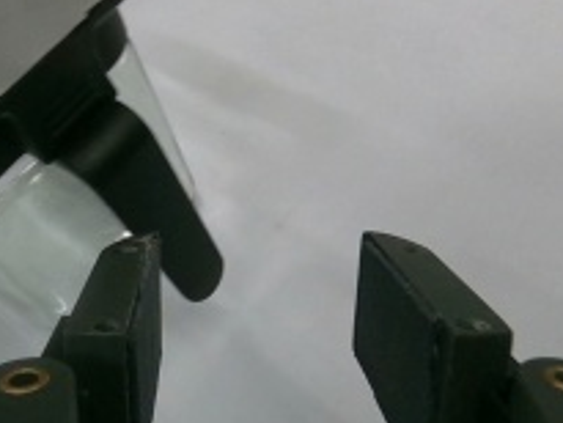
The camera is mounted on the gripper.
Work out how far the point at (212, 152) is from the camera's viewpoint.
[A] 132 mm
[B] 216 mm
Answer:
B
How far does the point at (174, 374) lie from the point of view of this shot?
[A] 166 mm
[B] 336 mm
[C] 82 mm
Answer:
A
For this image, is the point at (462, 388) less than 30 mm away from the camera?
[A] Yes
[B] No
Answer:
B
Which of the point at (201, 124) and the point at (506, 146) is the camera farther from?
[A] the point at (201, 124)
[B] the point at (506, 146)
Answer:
A
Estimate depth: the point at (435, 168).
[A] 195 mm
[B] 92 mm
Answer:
A
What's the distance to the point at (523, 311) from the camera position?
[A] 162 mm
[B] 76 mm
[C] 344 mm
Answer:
A
